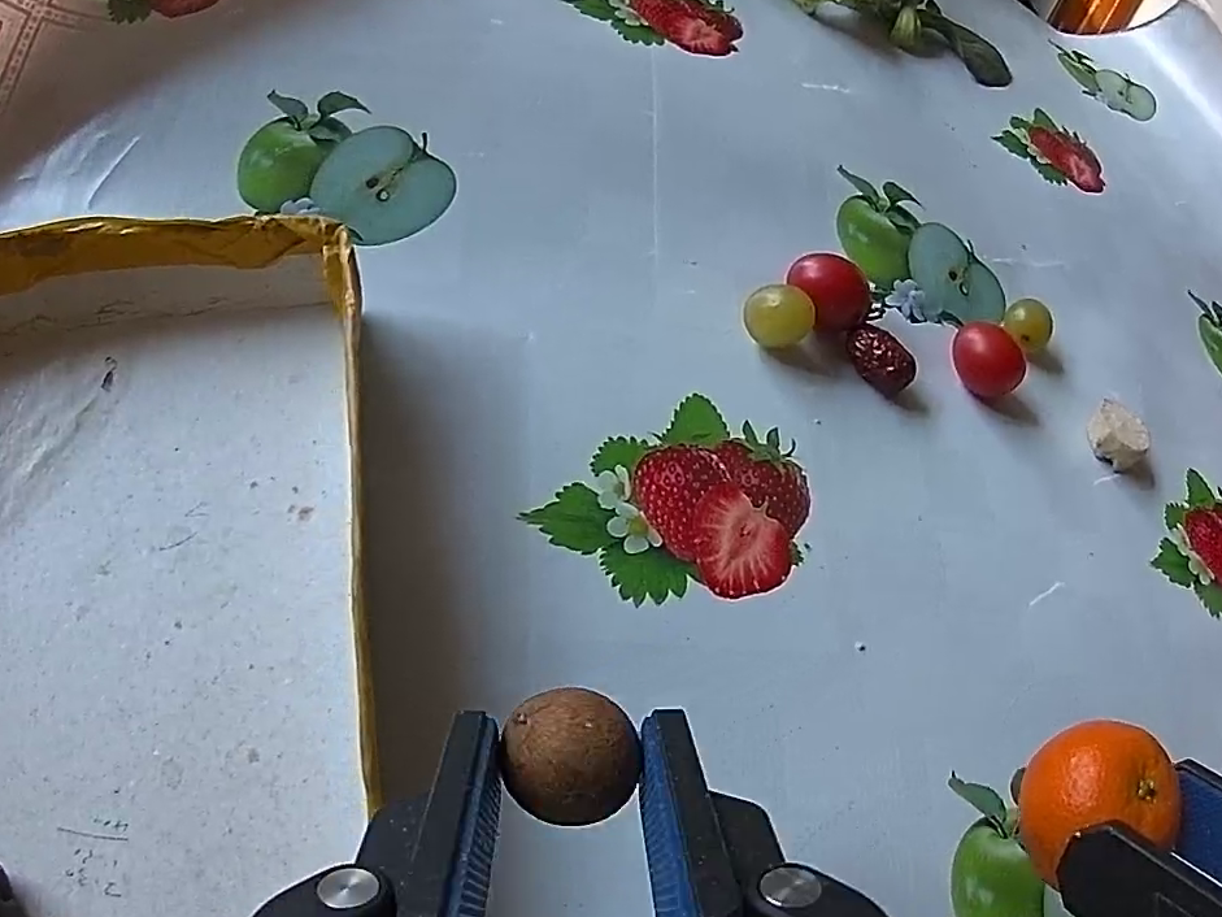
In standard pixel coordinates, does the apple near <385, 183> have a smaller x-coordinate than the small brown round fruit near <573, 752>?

yes

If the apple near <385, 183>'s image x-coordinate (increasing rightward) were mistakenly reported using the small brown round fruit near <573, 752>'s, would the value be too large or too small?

too large

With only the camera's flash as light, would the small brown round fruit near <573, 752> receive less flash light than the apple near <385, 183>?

no

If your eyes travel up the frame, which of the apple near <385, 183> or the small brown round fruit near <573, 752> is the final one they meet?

the apple

